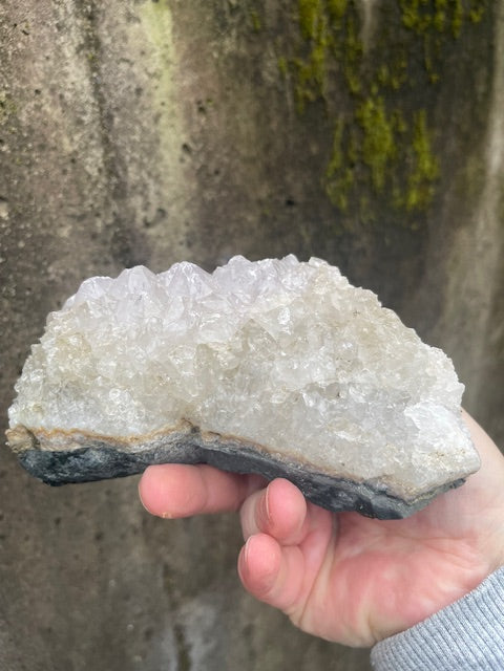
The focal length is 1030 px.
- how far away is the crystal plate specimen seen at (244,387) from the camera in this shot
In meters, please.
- approximately 0.333 meters
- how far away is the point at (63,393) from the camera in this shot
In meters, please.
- approximately 0.333 meters
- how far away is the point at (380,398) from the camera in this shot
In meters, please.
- approximately 0.327 meters
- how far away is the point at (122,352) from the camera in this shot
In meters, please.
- approximately 0.334 meters
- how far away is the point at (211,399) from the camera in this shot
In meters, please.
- approximately 0.334 meters
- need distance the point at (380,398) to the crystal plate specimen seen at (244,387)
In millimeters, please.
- approximately 44 millimeters
